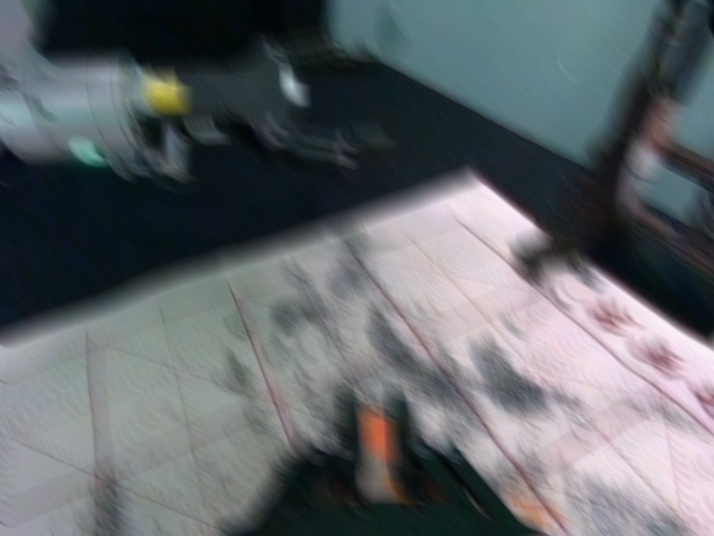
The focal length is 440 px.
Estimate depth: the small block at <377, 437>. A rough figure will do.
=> The small block at <377, 437> sits about 15 cm away.
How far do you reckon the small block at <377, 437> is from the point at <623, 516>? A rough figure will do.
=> About 14 cm apart.
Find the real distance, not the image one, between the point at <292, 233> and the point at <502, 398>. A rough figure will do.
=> Roughly 21 cm.
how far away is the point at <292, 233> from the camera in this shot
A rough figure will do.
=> I'd estimate 38 cm.
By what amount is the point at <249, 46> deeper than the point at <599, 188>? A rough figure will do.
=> Just about 56 cm.
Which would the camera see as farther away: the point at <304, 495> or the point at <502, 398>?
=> I think the point at <502, 398>.
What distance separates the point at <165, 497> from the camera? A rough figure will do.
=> Depth: 22 cm.
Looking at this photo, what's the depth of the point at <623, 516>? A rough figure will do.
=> 20 cm.
